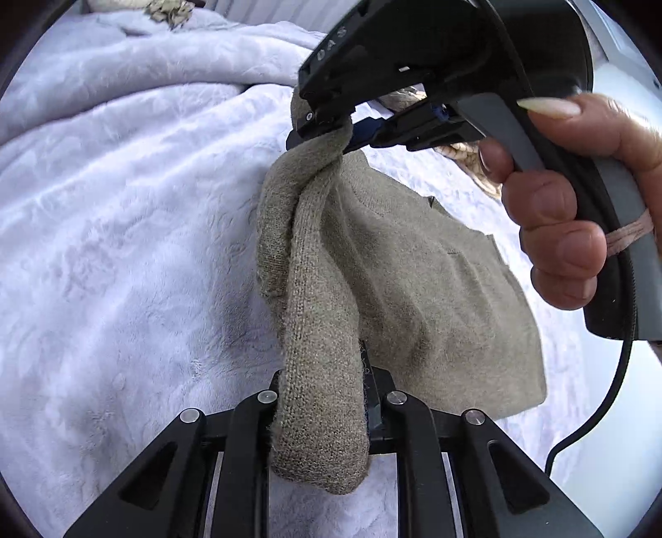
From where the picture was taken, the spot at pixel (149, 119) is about 0.158 m away.
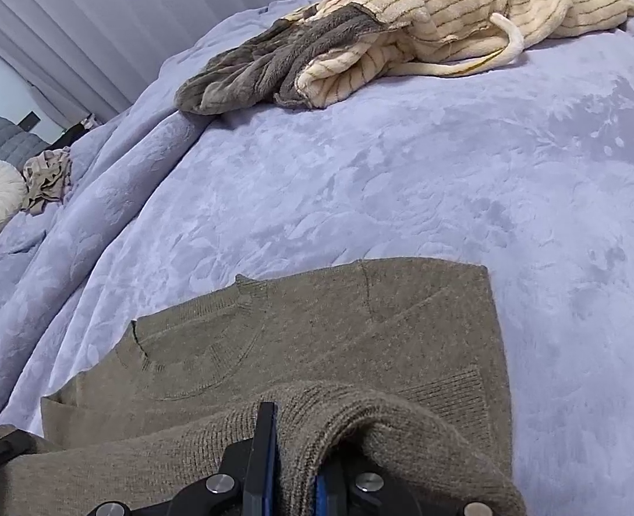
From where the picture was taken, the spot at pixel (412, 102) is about 0.336 m away.
